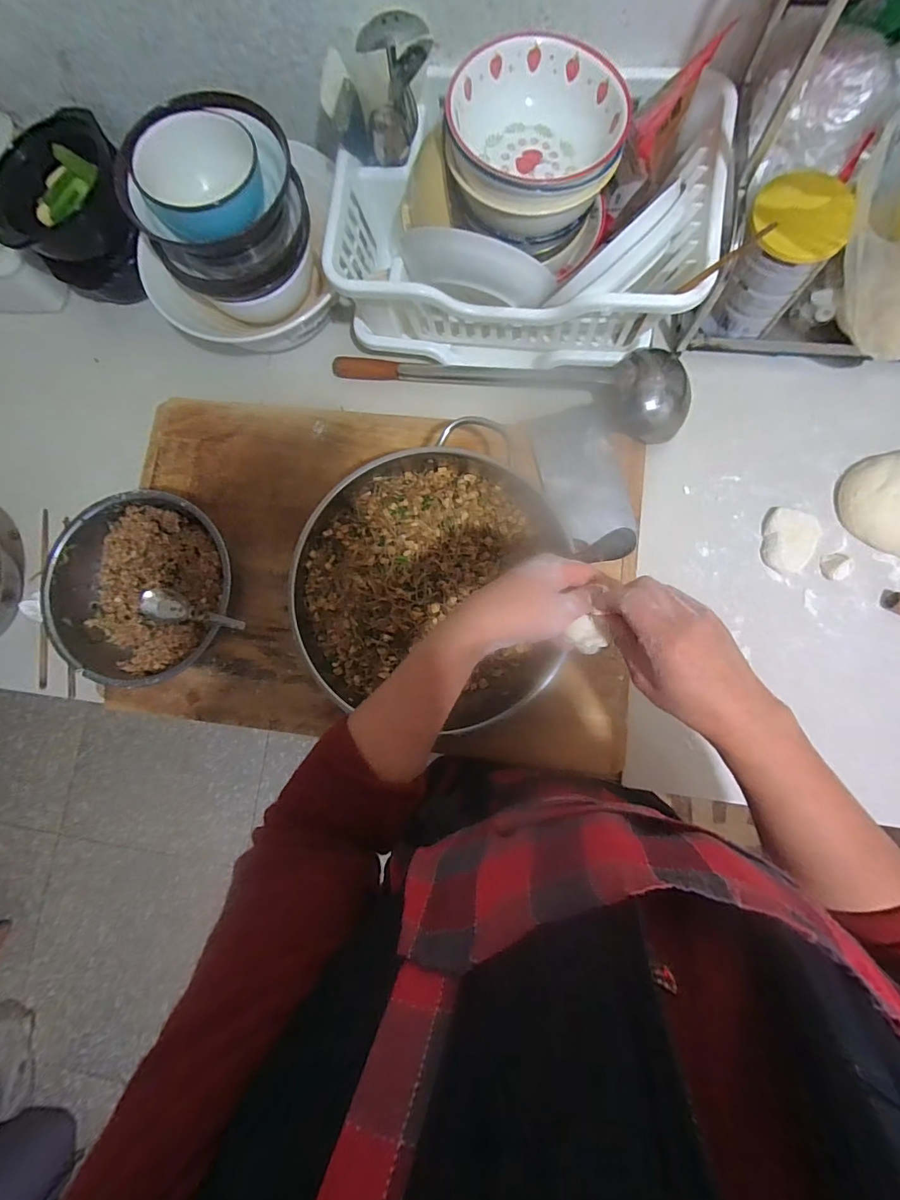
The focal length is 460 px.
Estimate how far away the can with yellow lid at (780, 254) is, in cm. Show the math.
Endpoints: (817, 171), (752, 340)
Physical size: about 20.7 cm
Apparent size = sqrt((817 - 752)^2 + (340 - 171)^2) = 181 px
Depth = focal length * physical size / apparent size = 460 * 20.7 / 181 = 52.6 cm
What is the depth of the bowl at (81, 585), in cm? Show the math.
Endpoints: (139, 489), (139, 688)
Physical size: about 25.5 cm
Apparent size = 688 - 489 = 199 px
Depth = focal length * physical size / apparent size = 460 * 25.5 / 199 = 58.9 cm
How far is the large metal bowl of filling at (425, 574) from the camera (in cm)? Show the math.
Endpoints: (439, 445), (441, 735)
Physical size: about 35.1 cm
Apparent size = sqrt((441 - 439)^2 + (735 - 445)^2) = 290 px
Depth = focal length * physical size / apparent size = 460 * 35.1 / 290 = 55.7 cm
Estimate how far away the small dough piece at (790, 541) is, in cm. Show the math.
Endpoints: (789, 508), (789, 575)
Physical size: about 8.5 cm
Apparent size = 575 - 508 = 67 px
Depth = focal length * physical size / apparent size = 460 * 8.5 / 67 = 58.4 cm
